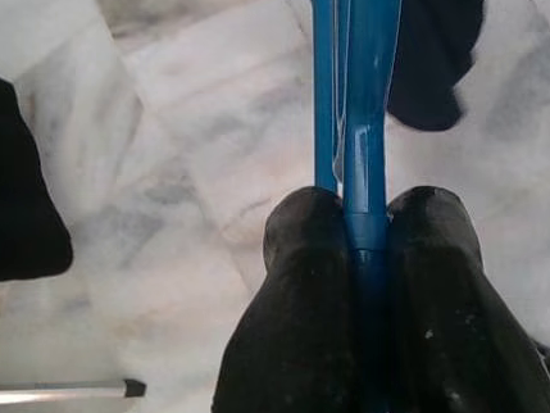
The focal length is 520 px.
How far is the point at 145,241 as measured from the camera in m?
0.872

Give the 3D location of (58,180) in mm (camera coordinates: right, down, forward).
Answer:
(-379, -46, 941)

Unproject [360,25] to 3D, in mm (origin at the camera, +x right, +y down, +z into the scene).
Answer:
(14, -29, 81)

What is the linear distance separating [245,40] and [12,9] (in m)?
0.481

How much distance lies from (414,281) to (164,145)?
839 millimetres

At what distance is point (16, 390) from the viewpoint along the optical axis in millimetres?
797

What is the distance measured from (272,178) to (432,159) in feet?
0.808

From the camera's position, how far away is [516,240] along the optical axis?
2.193 feet

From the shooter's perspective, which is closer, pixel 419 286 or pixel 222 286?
pixel 419 286

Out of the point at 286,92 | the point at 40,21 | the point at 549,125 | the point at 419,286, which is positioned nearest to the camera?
the point at 419,286

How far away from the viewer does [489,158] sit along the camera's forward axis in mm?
692

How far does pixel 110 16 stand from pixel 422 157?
0.602m

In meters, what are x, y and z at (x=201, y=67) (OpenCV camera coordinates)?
(-0.120, -0.230, 0.864)

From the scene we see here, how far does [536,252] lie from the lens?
65.7cm

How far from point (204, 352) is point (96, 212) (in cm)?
30.3

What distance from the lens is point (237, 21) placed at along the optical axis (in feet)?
2.789

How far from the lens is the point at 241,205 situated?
822 mm

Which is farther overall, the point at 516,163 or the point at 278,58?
the point at 278,58

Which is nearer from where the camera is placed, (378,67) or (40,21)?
(378,67)

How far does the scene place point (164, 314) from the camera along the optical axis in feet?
2.795

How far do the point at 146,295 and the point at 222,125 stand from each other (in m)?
0.304

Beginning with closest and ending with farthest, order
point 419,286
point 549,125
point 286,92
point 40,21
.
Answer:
point 419,286, point 549,125, point 286,92, point 40,21

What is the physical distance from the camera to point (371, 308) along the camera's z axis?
0.255 feet
